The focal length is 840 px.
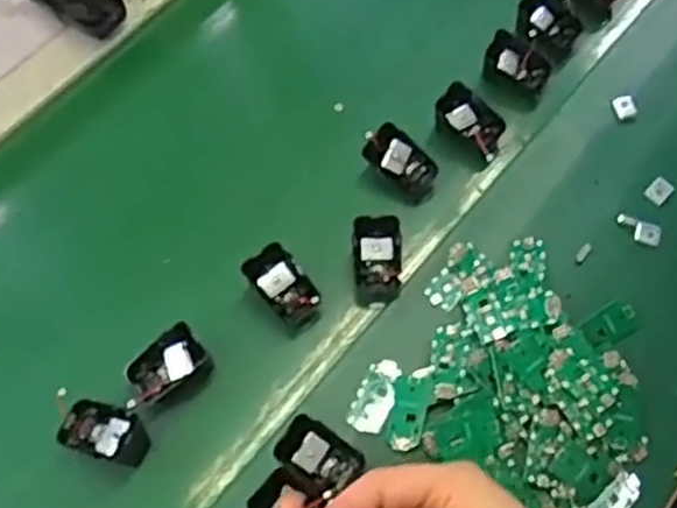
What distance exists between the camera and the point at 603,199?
796 mm

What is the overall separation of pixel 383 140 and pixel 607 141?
0.23m

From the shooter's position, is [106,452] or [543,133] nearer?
[106,452]

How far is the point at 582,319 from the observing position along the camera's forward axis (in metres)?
0.75

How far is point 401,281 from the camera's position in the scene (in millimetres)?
774

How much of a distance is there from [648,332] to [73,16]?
0.65 m

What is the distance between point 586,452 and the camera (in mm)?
683

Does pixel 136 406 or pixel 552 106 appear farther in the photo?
pixel 552 106

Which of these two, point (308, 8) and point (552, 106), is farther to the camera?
point (308, 8)

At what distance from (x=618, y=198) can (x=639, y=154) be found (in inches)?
2.44

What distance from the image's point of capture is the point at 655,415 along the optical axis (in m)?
0.70

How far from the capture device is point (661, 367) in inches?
28.56

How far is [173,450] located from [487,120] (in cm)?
43.3

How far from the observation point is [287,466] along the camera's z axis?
666 mm

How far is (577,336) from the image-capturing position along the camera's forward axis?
0.72 metres

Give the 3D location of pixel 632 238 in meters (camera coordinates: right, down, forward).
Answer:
(0.283, -0.015, 0.785)

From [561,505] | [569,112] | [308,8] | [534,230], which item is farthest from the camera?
[308,8]

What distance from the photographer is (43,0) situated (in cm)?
93.6

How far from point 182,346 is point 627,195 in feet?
1.45

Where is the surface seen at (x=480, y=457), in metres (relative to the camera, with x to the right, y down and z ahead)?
(0.120, 0.171, 0.687)

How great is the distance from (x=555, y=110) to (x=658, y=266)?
20.1 centimetres

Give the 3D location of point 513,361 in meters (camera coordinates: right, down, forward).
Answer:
(0.152, 0.094, 0.712)

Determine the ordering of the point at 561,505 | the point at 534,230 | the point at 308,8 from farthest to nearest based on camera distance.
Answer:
1. the point at 308,8
2. the point at 534,230
3. the point at 561,505
